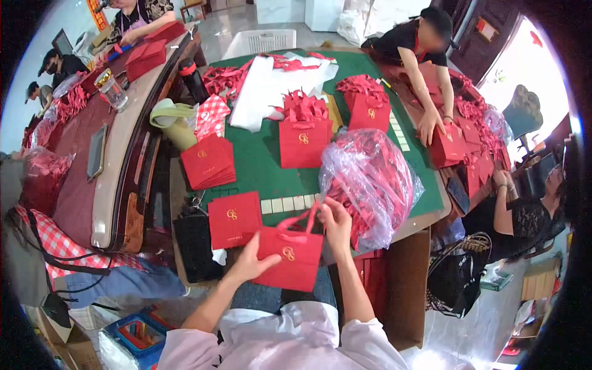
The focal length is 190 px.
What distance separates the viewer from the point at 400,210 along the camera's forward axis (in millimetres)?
438

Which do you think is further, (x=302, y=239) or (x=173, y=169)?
(x=173, y=169)

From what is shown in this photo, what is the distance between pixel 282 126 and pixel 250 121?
0.453 feet

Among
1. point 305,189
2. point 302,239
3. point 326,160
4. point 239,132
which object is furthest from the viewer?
point 239,132

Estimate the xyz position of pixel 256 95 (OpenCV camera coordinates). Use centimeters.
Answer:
(-11.7, -33.0, 65.1)

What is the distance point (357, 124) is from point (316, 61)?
40.3 cm

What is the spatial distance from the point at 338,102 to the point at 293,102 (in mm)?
213

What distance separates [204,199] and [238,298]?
0.34 m

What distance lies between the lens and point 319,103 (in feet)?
1.91

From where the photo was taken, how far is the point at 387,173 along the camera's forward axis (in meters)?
0.47

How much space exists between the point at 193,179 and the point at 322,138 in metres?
0.40

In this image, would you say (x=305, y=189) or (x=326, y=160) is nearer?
(x=326, y=160)

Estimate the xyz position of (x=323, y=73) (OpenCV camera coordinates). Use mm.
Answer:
(155, -471, 706)

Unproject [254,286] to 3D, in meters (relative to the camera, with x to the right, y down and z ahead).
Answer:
(-0.106, 0.327, 0.537)

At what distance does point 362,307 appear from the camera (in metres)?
0.34

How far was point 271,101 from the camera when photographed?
64.0 centimetres

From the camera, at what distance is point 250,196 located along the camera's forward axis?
0.53 metres

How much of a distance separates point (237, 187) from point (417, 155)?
64.1 centimetres

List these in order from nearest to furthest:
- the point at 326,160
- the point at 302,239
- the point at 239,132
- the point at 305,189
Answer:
the point at 302,239, the point at 326,160, the point at 305,189, the point at 239,132

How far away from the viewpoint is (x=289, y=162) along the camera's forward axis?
551 mm

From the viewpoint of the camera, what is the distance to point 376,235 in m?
0.45

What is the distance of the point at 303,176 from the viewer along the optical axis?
561 mm
